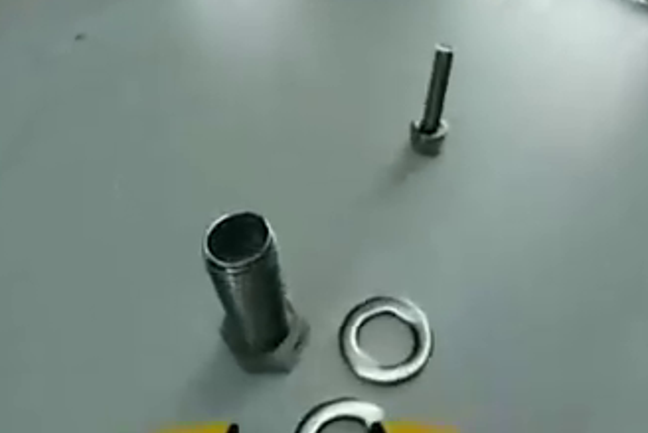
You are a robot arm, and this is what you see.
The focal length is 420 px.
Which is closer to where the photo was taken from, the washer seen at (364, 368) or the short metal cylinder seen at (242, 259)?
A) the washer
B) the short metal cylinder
B
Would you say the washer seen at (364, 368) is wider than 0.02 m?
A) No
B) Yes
B
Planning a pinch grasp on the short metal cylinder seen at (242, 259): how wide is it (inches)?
0.7 in
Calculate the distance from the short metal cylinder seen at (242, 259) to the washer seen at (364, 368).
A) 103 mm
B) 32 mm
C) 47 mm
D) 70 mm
D
